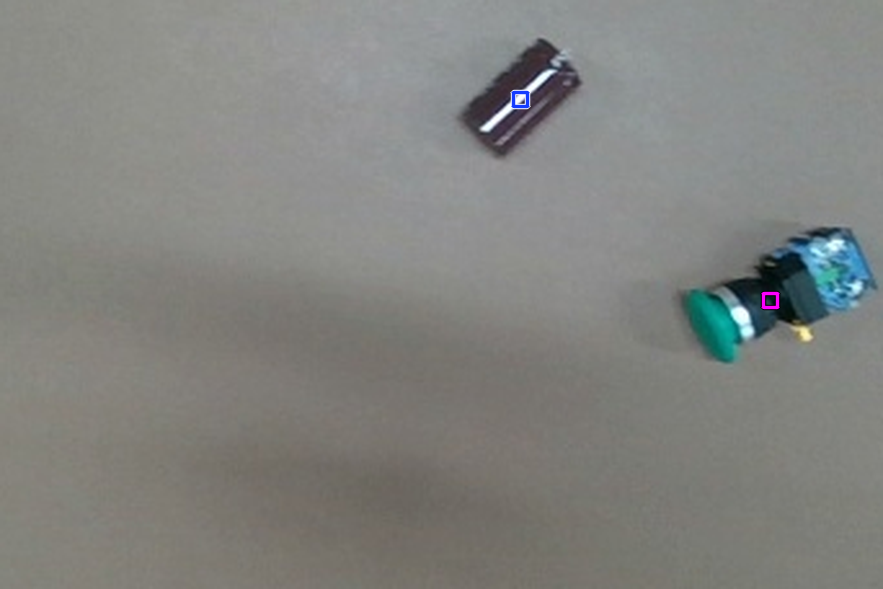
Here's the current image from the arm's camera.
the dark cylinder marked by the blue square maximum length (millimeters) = 54
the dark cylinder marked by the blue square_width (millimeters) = 30
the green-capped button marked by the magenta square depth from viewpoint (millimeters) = 463
